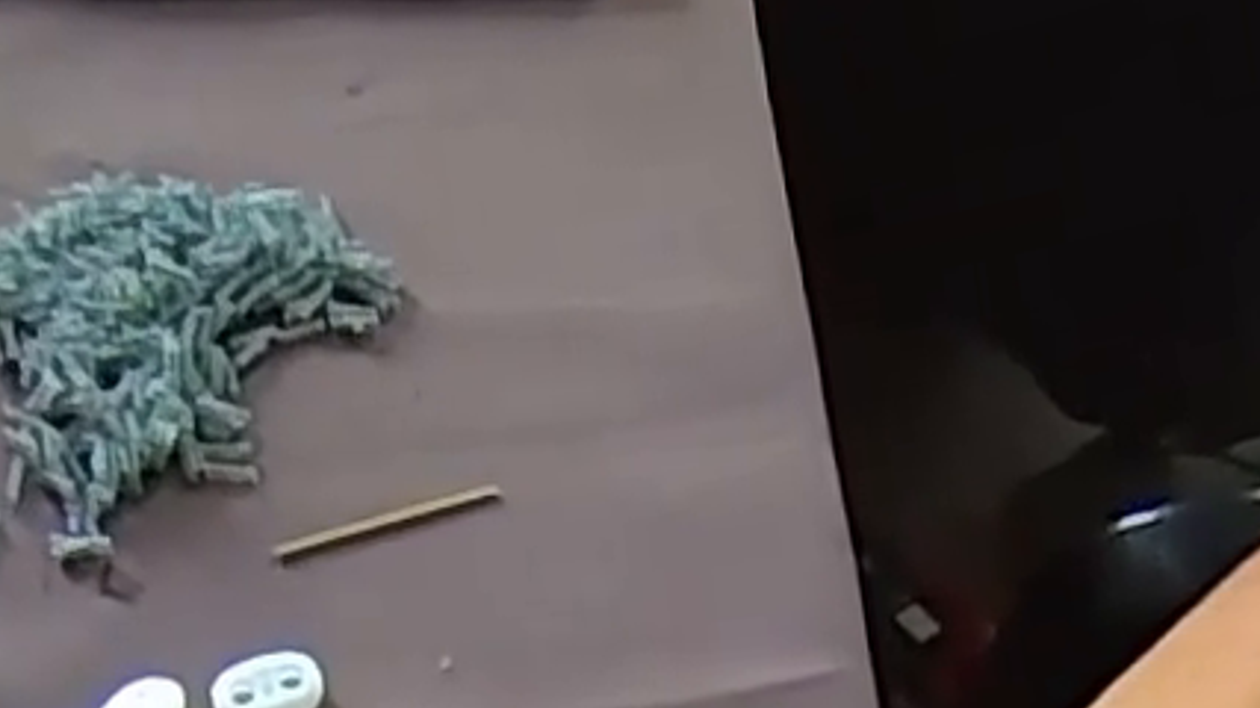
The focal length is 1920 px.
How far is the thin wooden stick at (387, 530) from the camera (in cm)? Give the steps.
Edge pixels: (271, 557), (501, 491)
Physical size ≈ 5.2 cm
Size in pixels = √((501 − 271)² + (557 − 491)²) = 239 px
Distance = focal length × physical size / size in pixels = 1920 × 5.2 / 239 = 41.8 cm
